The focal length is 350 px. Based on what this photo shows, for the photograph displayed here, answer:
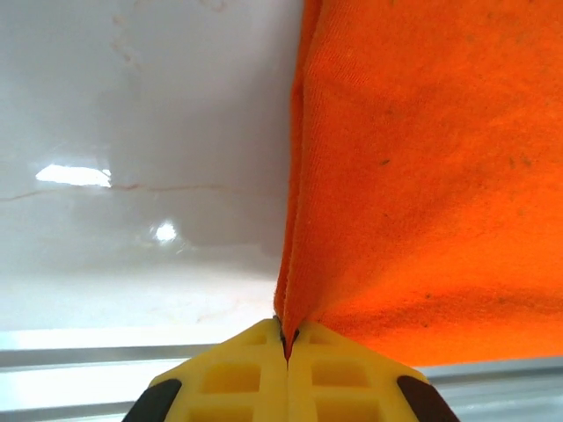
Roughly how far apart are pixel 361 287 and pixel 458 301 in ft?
0.149

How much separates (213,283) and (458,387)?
6.17 inches

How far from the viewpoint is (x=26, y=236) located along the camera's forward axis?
9.8cm

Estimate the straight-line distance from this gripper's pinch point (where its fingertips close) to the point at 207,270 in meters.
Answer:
0.038

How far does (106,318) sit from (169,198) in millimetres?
50

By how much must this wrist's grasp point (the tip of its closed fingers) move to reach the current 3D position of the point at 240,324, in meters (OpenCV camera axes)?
(-0.017, 0.009, 0.038)

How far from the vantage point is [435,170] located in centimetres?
11.6

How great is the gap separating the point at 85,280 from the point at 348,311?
8.8cm

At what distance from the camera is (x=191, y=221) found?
0.353 feet

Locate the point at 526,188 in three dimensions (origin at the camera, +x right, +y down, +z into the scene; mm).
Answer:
(90, -8, 127)

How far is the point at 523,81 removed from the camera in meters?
0.111

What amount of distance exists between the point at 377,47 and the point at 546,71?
0.200 ft

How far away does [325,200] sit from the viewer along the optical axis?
108 mm

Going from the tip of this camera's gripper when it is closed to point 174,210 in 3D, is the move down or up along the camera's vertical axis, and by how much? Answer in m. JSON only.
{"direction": "up", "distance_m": 0.035}

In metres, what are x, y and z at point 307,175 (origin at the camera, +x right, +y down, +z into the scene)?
(0.008, -0.010, 0.103)

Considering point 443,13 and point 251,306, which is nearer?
point 443,13

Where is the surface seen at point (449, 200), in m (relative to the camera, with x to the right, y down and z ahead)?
(0.059, -0.003, 0.120)

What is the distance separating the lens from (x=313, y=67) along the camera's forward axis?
0.092 m

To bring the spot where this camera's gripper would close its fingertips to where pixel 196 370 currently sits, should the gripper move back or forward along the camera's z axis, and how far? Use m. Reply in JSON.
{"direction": "back", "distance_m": 0.027}

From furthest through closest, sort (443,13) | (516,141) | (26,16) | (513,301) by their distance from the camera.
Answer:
(513,301)
(516,141)
(443,13)
(26,16)

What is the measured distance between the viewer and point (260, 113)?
0.321 feet

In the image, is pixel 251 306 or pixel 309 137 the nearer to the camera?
pixel 309 137

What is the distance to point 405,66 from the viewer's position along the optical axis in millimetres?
101

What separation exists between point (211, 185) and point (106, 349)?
72 millimetres

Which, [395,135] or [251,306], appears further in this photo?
[251,306]

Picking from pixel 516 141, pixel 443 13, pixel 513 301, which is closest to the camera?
pixel 443 13

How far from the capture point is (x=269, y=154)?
0.104 metres
